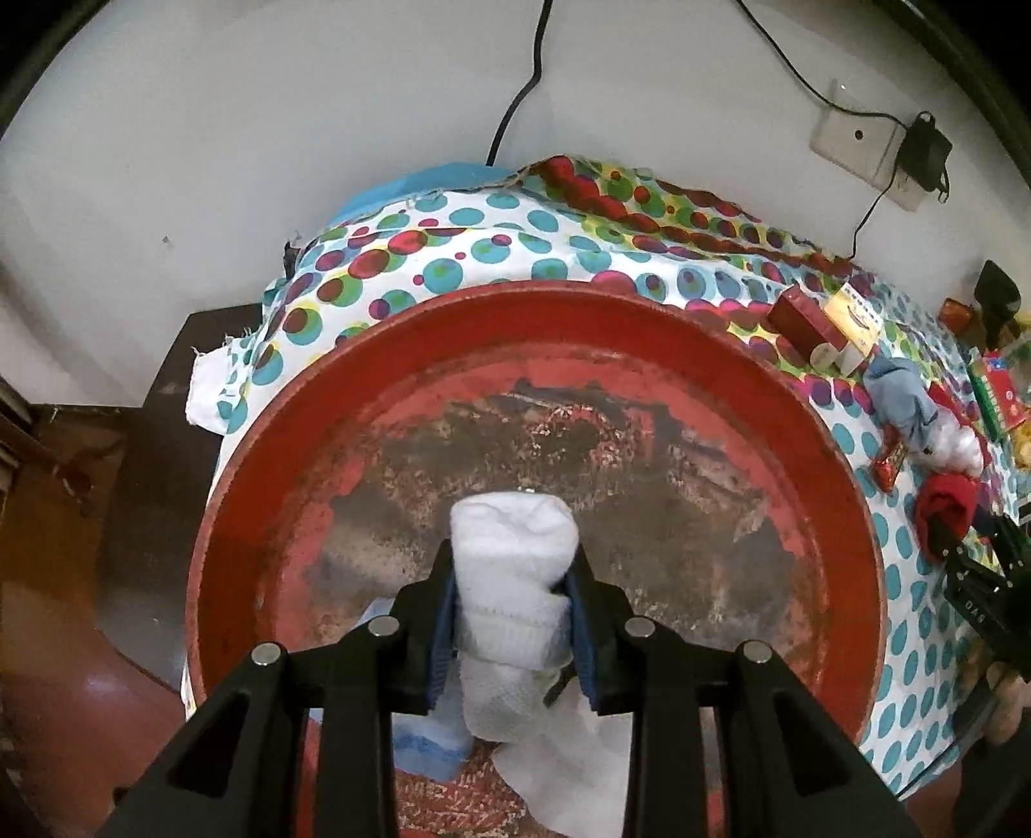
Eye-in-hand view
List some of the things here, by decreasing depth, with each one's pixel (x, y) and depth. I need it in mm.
white cloth: [210, 373]; 386 mm
polka dot tablecloth: [562, 218]; 259 mm
blue cloth: [450, 176]; 256 mm
dark red box: [794, 314]; 218 mm
large red round tray: [697, 482]; 186 mm
blue cloth: [436, 746]; 112 mm
white cloth: [510, 549]; 108 mm

